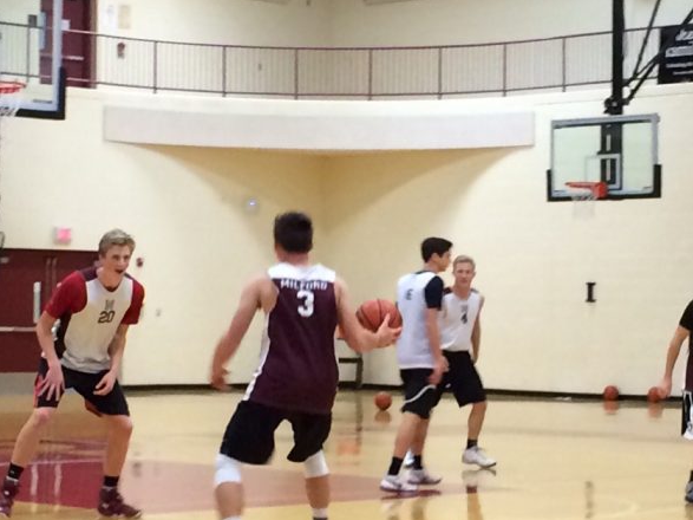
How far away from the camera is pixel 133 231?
1197 inches

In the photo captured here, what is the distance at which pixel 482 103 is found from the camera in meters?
30.5

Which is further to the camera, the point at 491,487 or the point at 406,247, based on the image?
the point at 406,247

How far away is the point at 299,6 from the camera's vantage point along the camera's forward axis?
34.8 metres

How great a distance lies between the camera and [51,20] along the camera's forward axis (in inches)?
886

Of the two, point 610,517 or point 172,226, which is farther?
point 172,226

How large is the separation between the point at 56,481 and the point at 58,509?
1.92m

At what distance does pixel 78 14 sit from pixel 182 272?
6046 mm

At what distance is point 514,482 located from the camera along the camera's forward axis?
43.3 ft

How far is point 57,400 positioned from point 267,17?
24.8 m

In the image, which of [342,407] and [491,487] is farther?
[342,407]

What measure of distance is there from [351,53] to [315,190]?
3.31 metres

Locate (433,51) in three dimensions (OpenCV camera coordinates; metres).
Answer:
(1.94, -4.62, 33.14)

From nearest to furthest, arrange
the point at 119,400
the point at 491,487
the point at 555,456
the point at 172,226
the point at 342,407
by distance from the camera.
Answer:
the point at 119,400 < the point at 491,487 < the point at 555,456 < the point at 342,407 < the point at 172,226

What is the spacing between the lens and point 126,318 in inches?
414

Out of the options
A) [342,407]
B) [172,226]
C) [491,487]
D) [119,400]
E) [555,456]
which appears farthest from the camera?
[172,226]

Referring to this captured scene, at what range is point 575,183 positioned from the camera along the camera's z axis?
92.1 ft

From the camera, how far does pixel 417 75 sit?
108 ft

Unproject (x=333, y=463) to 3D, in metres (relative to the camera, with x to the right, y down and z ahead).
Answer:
(-0.13, 2.03, 14.87)

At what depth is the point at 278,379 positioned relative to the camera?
7945mm

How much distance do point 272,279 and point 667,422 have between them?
1533 cm

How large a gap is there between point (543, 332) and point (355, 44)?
889 cm

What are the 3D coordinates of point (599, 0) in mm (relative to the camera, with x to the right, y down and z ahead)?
(5330, -5466, 31449)
